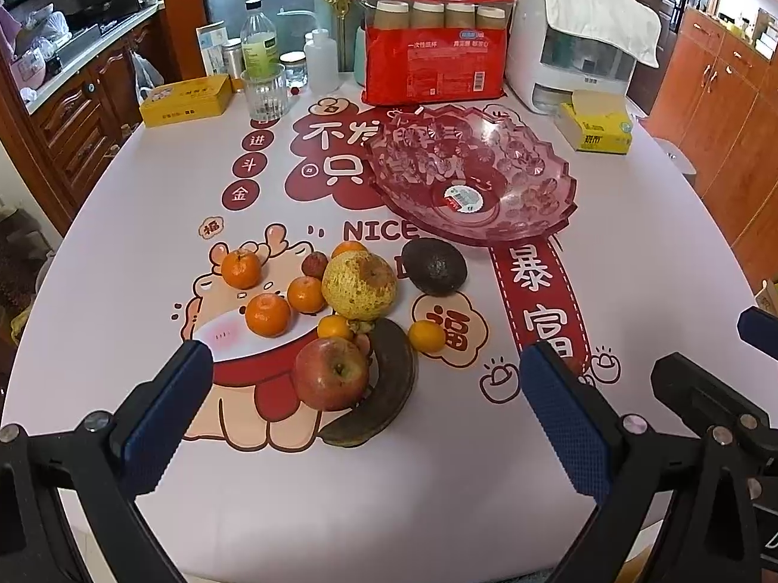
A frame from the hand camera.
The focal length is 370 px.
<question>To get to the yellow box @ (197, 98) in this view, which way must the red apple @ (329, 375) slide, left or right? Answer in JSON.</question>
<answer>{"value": "left"}</answer>
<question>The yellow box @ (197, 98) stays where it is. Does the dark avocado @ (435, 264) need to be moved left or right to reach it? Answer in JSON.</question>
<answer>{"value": "left"}</answer>
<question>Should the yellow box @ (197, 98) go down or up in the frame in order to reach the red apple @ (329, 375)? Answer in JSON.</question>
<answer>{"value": "down"}</answer>
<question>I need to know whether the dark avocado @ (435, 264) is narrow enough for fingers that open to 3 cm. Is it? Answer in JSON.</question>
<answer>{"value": false}</answer>
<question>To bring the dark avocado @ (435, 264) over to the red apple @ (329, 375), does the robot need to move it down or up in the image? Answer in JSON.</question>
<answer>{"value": "down"}</answer>
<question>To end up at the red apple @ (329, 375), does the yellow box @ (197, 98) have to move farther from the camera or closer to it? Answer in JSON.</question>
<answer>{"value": "closer"}</answer>
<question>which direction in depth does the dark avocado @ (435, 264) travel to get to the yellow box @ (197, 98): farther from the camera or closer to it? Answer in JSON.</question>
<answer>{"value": "farther"}</answer>
